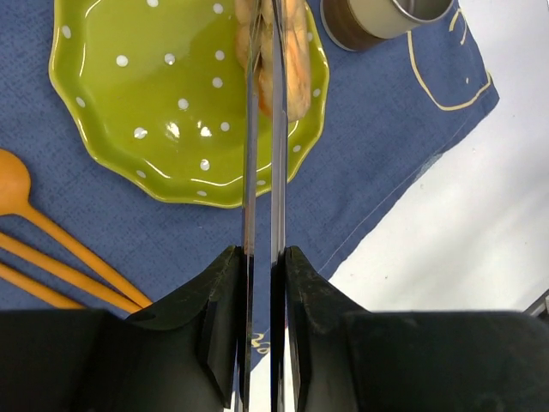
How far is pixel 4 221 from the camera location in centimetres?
20.7

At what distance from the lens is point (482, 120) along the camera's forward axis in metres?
0.387

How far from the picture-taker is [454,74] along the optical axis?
35.6 cm

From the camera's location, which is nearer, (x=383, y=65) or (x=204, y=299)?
(x=204, y=299)

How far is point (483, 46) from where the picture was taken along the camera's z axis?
38.0 cm

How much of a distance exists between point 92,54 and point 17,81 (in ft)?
0.152

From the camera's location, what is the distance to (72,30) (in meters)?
0.204

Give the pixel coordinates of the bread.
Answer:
[287,59]

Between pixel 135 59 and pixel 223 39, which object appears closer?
pixel 135 59

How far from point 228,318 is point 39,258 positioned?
195mm

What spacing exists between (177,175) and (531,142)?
452 millimetres

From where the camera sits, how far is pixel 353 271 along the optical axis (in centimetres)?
33.1

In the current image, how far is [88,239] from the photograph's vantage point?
9.05 inches

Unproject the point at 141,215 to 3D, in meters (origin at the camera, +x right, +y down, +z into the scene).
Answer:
(-0.098, 0.003, 0.243)

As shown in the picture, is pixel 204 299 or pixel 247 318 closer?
pixel 204 299

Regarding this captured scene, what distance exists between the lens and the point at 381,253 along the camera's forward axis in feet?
1.127

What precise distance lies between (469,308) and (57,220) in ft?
1.461

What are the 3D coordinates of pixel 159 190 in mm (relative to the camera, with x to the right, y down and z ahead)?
(-82, -14, 233)
